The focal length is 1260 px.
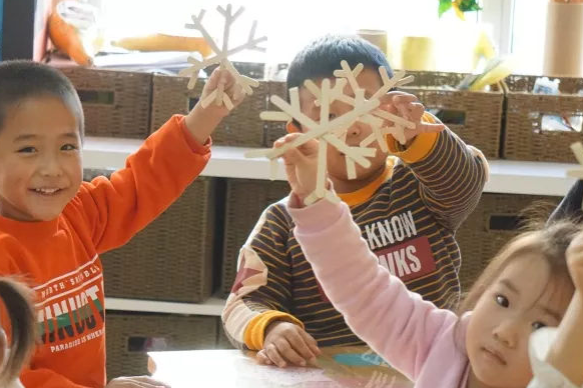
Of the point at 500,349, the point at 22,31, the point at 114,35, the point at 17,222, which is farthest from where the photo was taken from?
the point at 114,35

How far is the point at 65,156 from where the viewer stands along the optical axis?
6.14 feet

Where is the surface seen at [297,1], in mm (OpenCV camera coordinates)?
(15, -552, 3626)

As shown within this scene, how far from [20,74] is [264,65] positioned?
1414 millimetres

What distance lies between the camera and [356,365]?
2.05 metres

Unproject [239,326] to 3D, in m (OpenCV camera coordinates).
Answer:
(-0.09, 0.22, 2.10)

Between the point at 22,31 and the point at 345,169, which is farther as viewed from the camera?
the point at 22,31

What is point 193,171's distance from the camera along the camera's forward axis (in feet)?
6.85

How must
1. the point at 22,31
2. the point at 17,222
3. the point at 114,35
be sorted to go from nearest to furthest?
the point at 17,222, the point at 22,31, the point at 114,35

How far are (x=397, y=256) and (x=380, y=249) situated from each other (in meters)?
0.03

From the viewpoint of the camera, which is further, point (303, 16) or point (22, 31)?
point (303, 16)

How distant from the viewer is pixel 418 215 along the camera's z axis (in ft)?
7.23

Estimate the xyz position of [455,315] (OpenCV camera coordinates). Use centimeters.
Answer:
(19, 14, 148)

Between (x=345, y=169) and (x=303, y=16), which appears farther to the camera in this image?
(x=303, y=16)

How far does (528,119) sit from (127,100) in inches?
39.4

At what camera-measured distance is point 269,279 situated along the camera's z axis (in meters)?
2.19

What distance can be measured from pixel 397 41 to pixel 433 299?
1.33 m

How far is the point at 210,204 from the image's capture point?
10.3 feet

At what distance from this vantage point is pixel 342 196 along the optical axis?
7.27 feet

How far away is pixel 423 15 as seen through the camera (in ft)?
11.9

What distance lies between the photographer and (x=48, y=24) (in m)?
3.42

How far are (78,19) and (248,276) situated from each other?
4.57 ft

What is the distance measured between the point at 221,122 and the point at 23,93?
1.29m
